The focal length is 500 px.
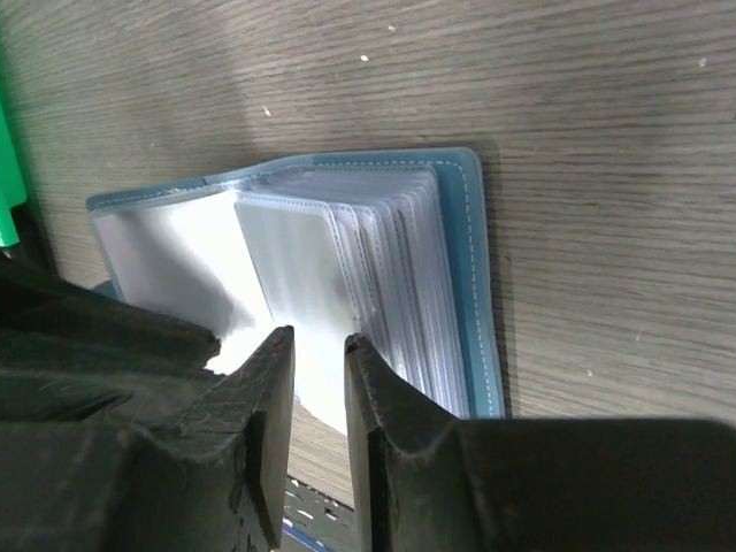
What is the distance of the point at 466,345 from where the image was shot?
0.160m

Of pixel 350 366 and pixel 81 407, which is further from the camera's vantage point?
pixel 81 407

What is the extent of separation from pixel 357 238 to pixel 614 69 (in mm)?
68

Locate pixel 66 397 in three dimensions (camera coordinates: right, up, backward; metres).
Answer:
(-0.093, -0.037, -0.145)

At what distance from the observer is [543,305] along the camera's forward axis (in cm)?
14.6

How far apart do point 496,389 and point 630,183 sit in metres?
0.075

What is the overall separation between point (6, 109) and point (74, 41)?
111 mm

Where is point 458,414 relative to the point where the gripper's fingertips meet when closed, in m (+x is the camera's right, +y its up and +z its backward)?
(0.045, -0.026, -0.018)

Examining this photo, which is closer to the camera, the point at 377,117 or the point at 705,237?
the point at 705,237

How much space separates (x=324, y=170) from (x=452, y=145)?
0.043 m

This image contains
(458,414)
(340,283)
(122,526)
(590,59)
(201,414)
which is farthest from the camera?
(458,414)

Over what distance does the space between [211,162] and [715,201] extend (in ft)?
0.546

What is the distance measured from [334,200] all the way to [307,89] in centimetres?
4.7

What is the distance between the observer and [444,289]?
14.6 centimetres

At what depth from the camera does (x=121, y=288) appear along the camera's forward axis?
0.625ft

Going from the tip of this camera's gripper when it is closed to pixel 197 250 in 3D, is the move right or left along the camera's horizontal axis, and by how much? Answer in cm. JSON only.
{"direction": "left", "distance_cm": 5.0}

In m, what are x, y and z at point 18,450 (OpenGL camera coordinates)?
(-0.023, -0.012, -0.031)

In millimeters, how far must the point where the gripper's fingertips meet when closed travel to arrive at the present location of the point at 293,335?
15

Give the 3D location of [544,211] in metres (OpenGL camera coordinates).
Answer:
(0.045, 0.017, -0.133)

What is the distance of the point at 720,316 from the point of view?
12.2 centimetres

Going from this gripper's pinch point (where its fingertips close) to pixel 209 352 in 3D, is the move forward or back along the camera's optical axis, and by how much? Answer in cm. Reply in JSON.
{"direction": "forward", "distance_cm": 4.3}

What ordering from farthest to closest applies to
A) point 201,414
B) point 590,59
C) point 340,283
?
point 340,283 > point 590,59 > point 201,414

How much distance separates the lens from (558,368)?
0.504ft

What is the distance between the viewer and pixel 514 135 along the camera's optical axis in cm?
12.8

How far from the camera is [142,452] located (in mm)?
36

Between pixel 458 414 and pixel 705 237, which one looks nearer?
pixel 705 237

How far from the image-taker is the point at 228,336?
19.9cm
